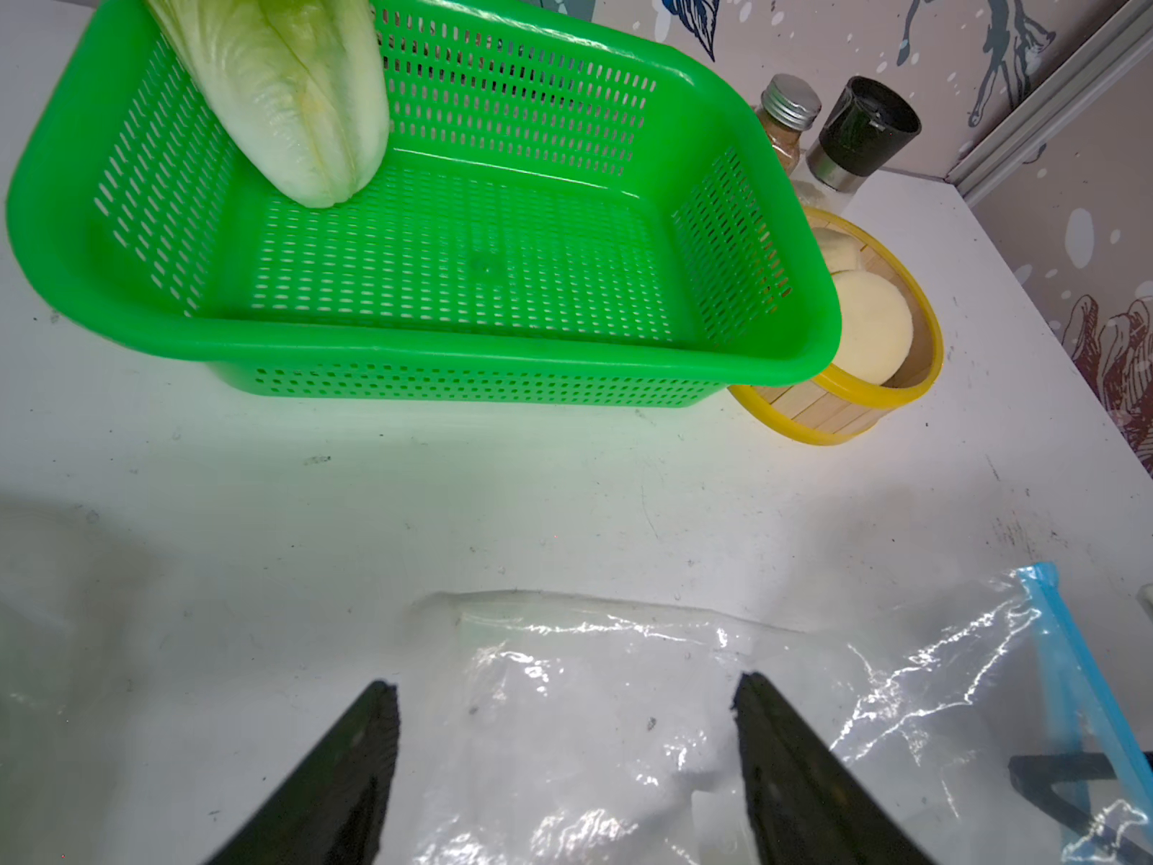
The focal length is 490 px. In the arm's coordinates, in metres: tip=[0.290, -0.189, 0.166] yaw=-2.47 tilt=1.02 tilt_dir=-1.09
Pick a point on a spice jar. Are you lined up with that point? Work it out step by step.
Spice jar: pixel (791, 106)
Where the gripper would land if lowered straight down: (459, 709)
Gap right in the image: about 0.184 m
Gap up in the image: about 0.353 m
Image right, in the arm's axes = (cos(yaw), sin(yaw)) = (cos(-2.47), sin(-2.47)) = (-0.783, -0.622)
Image up, in the arm's axes = (-sin(yaw), cos(yaw)) = (0.622, -0.783)
Move = gap right * image right + gap up * image up = 0.184 * (-0.783, -0.622) + 0.353 * (0.622, -0.783) = (0.075, -0.391) m
Target = tip + move = (0.290, -0.189) + (0.075, -0.391) = (0.365, -0.580) m
Length of the move = sqrt(0.075^2 + (-0.391)^2) = 0.398 m
Lined up (within 0.02 m)? 0.398 >= 0.02, so no
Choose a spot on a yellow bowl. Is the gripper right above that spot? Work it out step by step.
Yellow bowl: pixel (834, 406)
Where the gripper would land if lowered straight down: (459, 709)
Gap right in the image: about 0.226 m
Gap up in the image: about 0.168 m
Image right, in the arm's axes = (cos(yaw), sin(yaw)) = (cos(-2.47), sin(-2.47)) = (-0.783, -0.622)
Image up, in the arm's axes = (-sin(yaw), cos(yaw)) = (0.622, -0.783)
Move = gap right * image right + gap up * image up = 0.226 * (-0.783, -0.622) + 0.168 * (0.622, -0.783) = (-0.072, -0.272) m
Target = tip + move = (0.290, -0.189) + (-0.072, -0.272) = (0.218, -0.461) m
Length of the move = sqrt((-0.072)^2 + (-0.272)^2) = 0.281 m
Lined up (within 0.02 m)? 0.281 >= 0.02, so no
